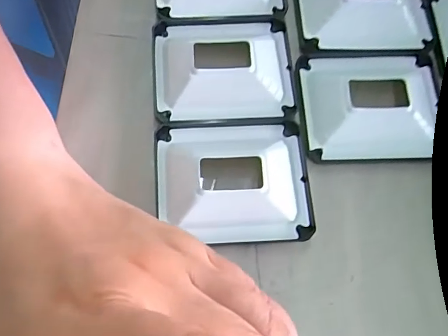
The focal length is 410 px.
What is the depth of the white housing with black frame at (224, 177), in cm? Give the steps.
Edges: (156, 184), (308, 184)
Actual size ≈ 7.9 cm
Apparent size = 308 - 156 = 152 px
Depth = focal length * actual size / apparent size = 410 * 7.9 / 152 = 21.3 cm
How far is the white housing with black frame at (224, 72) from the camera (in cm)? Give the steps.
Edges: (154, 73), (290, 73)
Actual size ≈ 7.7 cm
Apparent size = 290 - 154 = 136 px
Depth = focal length * actual size / apparent size = 410 * 7.7 / 136 = 23.2 cm
